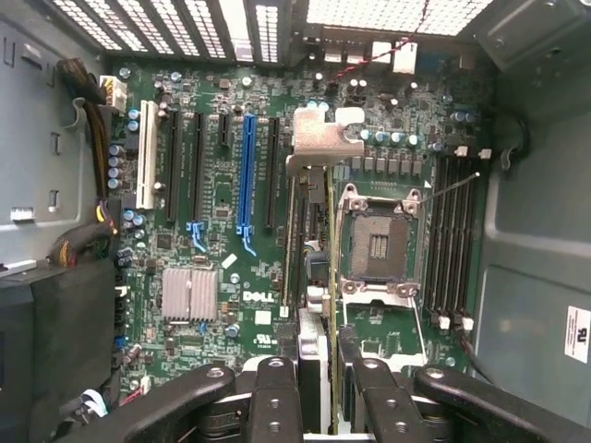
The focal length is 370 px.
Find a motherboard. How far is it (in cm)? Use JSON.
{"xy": [228, 240], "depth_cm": 30.7}
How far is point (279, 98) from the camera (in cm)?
30.2
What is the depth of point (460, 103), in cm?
30.8
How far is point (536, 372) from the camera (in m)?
0.242
